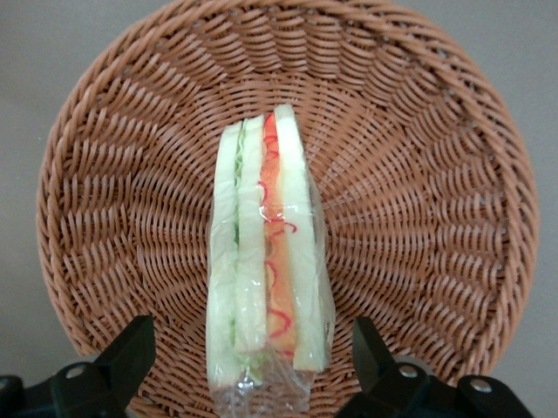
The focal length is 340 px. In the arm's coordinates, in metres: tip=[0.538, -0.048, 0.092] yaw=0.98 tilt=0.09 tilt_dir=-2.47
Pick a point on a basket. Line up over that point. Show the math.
Basket: pixel (418, 174)
Going straight down, the gripper lands at: (256, 321)
Offset right in the image ≈ 0.096 m
Offset up in the image ≈ 0.068 m
Image right, in the arm's axes = (cos(yaw), sin(yaw)) = (cos(0.98), sin(0.98)) = (0.557, 0.830)
Image up, in the arm's axes = (-sin(yaw), cos(yaw)) = (-0.830, 0.557)
Move = offset right × image right + offset up × image up = 0.096 × (0.557, 0.830) + 0.068 × (-0.830, 0.557) = (-0.003, 0.118) m
New position = tip + move = (0.538, -0.048) + (-0.003, 0.118) = (0.535, 0.070) m
Distance to move = √((-0.003)² + 0.118²) = 0.118 m
Already lined up (within 0.02 m)? 0.118 ≥ 0.02, so no
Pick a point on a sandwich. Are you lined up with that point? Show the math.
Sandwich: pixel (266, 261)
Going straight down, the gripper lands at: (256, 321)
Offset right in the image ≈ 0.007 m
Offset up in the image ≈ 0.034 m
Image right, in the arm's axes = (cos(yaw), sin(yaw)) = (cos(0.98), sin(0.98)) = (0.557, 0.830)
Image up, in the arm's axes = (-sin(yaw), cos(yaw)) = (-0.830, 0.557)
Move = offset right × image right + offset up × image up = 0.007 × (0.557, 0.830) + 0.034 × (-0.830, 0.557) = (-0.024, 0.025) m
New position = tip + move = (0.538, -0.048) + (-0.024, 0.025) = (0.514, -0.023) m
Distance to move = √((-0.024)² + 0.025²) = 0.035 m
Lined up (within 0.02 m)? 0.035 ≥ 0.02, so no
